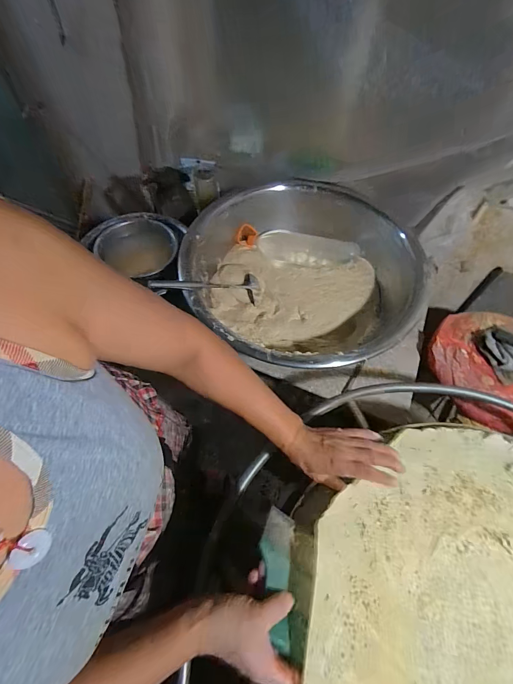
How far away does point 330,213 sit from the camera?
97.2 centimetres

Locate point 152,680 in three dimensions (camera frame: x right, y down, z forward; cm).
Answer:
(-10.2, 33.1, 31.7)

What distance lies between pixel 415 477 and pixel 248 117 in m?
0.997

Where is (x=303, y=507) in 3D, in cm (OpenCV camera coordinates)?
(7.1, 25.1, 49.1)

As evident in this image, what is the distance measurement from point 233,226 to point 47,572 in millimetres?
939

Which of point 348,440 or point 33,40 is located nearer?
point 348,440

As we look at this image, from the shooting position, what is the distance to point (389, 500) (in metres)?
0.482

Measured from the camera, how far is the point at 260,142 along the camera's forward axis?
0.997 metres

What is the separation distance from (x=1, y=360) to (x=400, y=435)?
532 mm

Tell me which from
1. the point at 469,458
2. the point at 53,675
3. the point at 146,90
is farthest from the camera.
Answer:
the point at 146,90

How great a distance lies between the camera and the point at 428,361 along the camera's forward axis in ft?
2.689

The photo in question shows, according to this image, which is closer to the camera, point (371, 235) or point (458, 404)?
point (458, 404)

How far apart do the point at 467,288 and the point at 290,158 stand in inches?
26.97

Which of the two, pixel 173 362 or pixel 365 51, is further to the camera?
pixel 365 51

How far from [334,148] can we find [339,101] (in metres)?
0.128

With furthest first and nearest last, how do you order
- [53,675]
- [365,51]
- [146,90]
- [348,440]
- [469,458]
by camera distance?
[146,90] → [365,51] → [469,458] → [348,440] → [53,675]

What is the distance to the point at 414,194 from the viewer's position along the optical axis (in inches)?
33.96

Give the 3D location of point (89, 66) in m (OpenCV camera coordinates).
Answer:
(-0.482, -0.799, 0.939)

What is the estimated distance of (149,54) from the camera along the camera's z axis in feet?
2.737

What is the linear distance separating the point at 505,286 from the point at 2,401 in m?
1.184

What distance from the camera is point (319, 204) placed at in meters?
0.971

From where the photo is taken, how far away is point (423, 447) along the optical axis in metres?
0.539

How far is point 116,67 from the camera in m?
0.902
